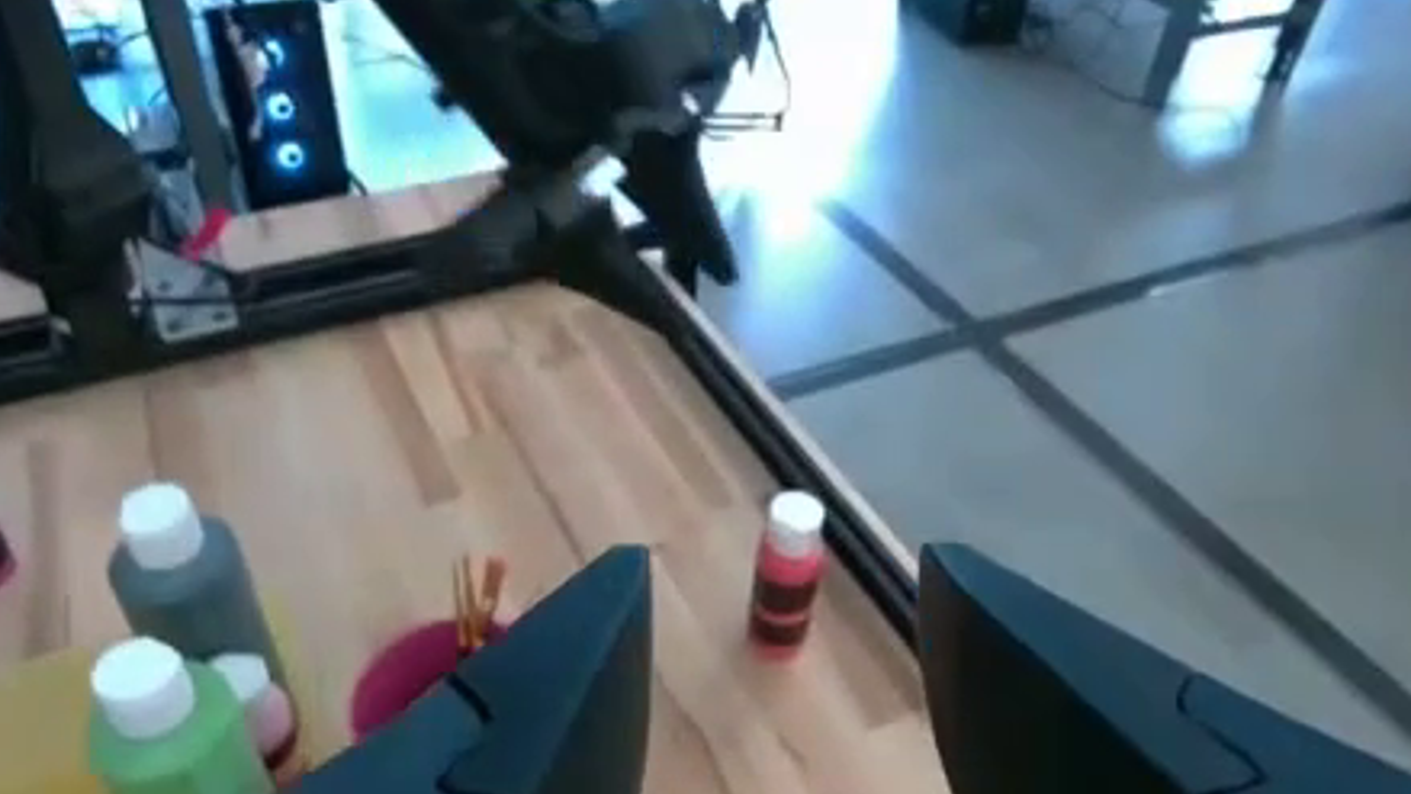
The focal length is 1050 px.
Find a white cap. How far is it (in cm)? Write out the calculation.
Position in the image: (146, 699)
Opposite edges: (120, 642), (166, 734)
Span in pixels = sqrt((166 - 120)^2 + (734 - 642)^2) = 103 px
Actual span ≈ 3.5 cm
Depth = focal length * actual span / span in pixels = 1050 * 3.5 / 103 = 35.7 cm
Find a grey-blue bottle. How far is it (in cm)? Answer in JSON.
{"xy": [181, 583], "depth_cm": 40.7}
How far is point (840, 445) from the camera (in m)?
1.975
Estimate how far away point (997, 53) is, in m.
3.462
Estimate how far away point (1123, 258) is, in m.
2.533
